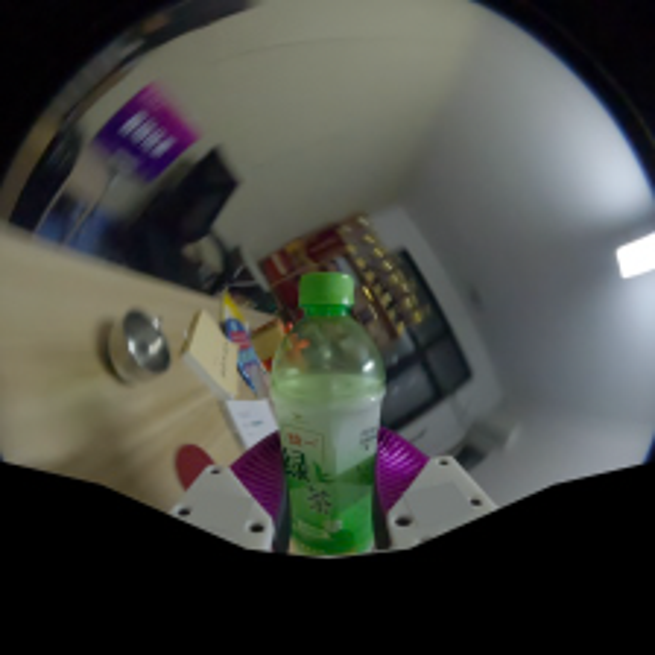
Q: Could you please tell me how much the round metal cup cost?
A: I'm sorry, but the photo doesn't show what the metal cup cost, so I can't tell.
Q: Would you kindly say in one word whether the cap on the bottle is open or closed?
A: Closed
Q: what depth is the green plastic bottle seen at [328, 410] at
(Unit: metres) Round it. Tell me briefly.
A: That's 0.1m.
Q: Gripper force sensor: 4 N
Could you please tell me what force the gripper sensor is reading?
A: It is reading 4 N.
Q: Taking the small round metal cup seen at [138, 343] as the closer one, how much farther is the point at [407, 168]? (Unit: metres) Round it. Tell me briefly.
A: Roughly 2.3m farther from the camera.
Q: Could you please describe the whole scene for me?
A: A bottle with a green cap and a green and white label is held between purple ribbed gripper fingers with pale mounts. Behind it is a light wooden surface with a shiny metal cup and a few small items, along with some dark objects and a purple panel. Plain pale walls and a bright light on the right fill the rest of the tilted, wide-angle view.
